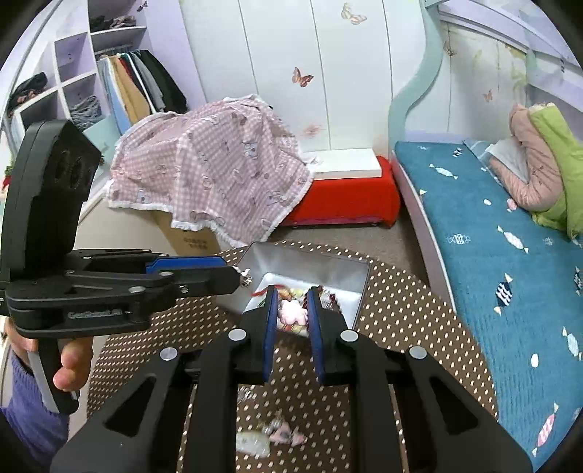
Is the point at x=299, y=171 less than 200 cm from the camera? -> yes
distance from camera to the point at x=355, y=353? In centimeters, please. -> 6.9
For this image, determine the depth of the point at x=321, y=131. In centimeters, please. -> 127.7
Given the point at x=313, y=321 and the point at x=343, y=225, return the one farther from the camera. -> point at x=343, y=225
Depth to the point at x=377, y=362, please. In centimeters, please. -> 6.3
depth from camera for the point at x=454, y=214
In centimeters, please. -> 69.9
